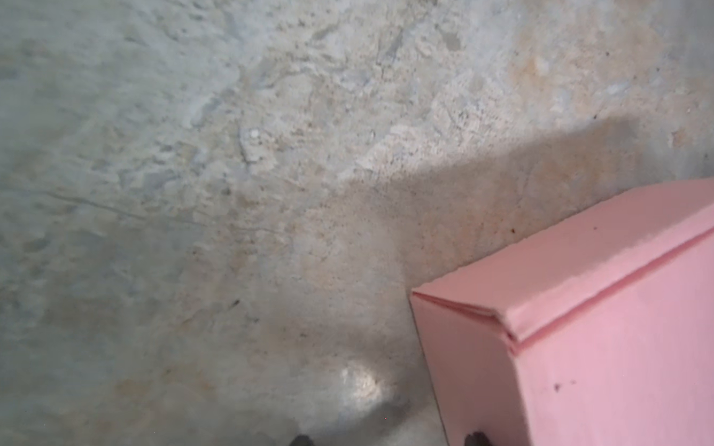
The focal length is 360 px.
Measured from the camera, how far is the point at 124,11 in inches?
3.25

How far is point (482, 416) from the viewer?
0.271ft

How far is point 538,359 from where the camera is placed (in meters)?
0.067

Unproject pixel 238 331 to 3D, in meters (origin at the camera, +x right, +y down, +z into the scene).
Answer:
(-0.029, 0.025, 0.090)

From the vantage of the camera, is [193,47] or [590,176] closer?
[193,47]

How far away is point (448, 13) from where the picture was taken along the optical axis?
0.106 meters

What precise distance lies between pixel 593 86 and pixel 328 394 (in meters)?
0.132

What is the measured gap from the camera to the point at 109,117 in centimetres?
8.2

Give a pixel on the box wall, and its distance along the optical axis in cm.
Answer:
(643, 378), 7.9 cm

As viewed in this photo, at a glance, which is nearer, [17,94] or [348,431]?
[17,94]

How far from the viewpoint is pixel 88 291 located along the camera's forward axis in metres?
0.081

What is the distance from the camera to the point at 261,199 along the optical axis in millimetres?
91

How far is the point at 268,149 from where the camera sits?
0.301ft

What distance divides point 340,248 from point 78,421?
0.067 meters

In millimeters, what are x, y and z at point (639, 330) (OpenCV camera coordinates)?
(67, 24, 78)

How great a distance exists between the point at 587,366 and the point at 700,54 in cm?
15.3

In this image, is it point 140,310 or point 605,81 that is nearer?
point 140,310

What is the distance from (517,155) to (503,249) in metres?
0.030
